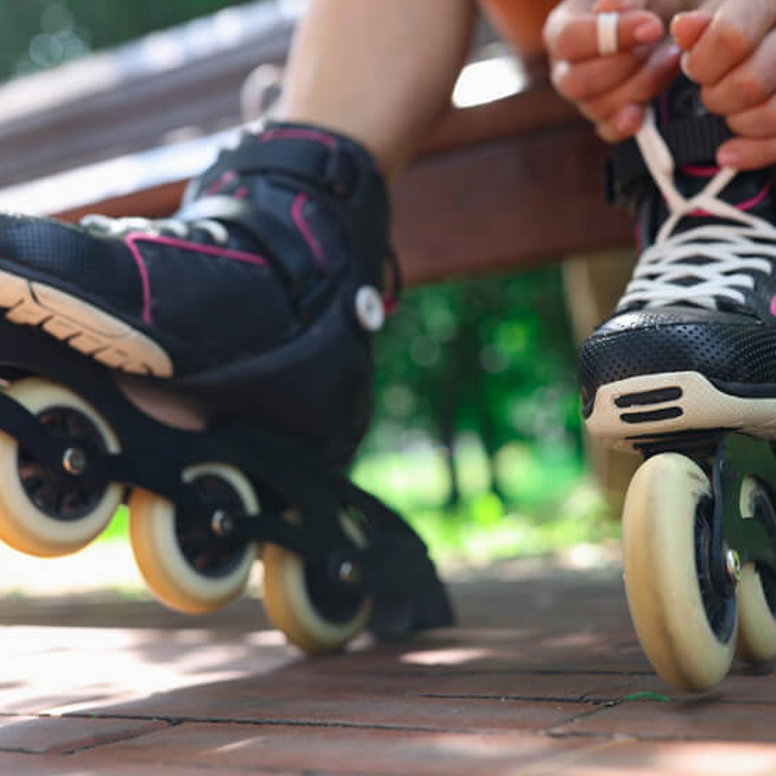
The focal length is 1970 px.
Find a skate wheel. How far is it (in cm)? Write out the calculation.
Location: (677, 572)
Edges: (658, 455), (694, 690)
Apparent size = sqrt((694 - 658)**2 + (690 - 455)**2) = 238 px
Physical size ~ 8.2 cm
Distance = focal length * physical size / apparent size = 1970 * 8.2 / 238 = 67.9 cm
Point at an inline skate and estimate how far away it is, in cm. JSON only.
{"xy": [144, 387], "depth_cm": 83.8}
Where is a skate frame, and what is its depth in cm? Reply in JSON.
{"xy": [169, 457], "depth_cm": 83.3}
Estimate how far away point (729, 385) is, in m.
0.714
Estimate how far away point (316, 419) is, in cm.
89.5
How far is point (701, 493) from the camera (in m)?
0.702
